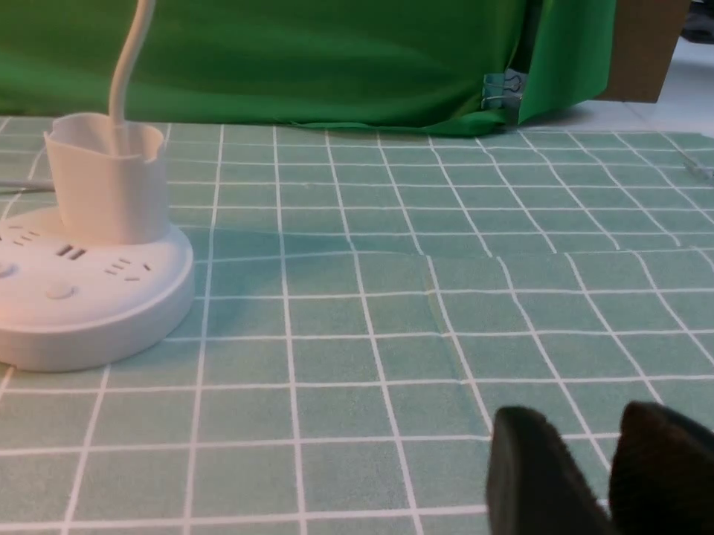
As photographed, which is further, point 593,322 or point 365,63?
point 365,63

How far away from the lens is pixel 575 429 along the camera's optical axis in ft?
1.118

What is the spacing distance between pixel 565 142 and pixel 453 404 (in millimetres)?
386

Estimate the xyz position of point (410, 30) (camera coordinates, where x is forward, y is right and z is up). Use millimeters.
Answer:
(612, 48, 212)

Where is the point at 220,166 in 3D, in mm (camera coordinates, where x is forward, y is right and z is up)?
(556, -113, 84)

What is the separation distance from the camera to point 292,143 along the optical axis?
605 millimetres

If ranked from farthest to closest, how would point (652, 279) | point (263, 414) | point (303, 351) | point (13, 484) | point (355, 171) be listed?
1. point (355, 171)
2. point (652, 279)
3. point (303, 351)
4. point (263, 414)
5. point (13, 484)

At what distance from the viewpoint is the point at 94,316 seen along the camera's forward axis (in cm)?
33.9

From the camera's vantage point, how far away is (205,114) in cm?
62.2

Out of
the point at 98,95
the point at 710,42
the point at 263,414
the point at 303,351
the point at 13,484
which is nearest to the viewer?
the point at 13,484

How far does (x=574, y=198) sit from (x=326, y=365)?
11.46 inches

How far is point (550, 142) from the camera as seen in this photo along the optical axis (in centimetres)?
64.8

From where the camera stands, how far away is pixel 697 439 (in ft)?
0.311

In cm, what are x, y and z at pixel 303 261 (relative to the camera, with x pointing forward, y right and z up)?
(44.7, -3.5, 0.4)

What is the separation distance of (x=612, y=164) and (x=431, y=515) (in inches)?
16.79

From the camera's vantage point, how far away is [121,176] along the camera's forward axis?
36.9cm

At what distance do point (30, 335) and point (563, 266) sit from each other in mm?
333

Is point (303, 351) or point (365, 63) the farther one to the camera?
point (365, 63)

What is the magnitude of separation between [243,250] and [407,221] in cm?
12.7

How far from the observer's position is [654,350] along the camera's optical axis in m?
0.398

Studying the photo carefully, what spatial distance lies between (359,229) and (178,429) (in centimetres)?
21.9

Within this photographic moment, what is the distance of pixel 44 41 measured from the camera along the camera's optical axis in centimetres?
58.4

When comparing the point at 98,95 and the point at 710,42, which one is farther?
the point at 710,42
